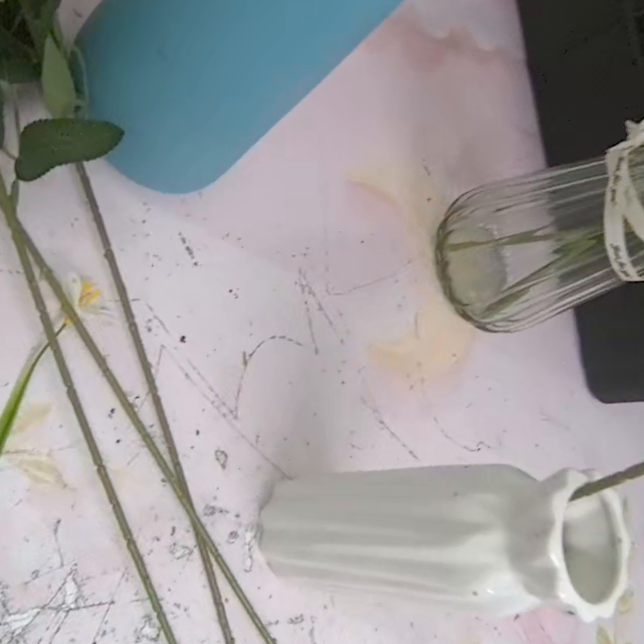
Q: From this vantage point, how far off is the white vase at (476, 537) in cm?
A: Around 25.6 centimeters.
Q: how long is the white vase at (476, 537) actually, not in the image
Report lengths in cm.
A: 17.8 centimeters, roughly.
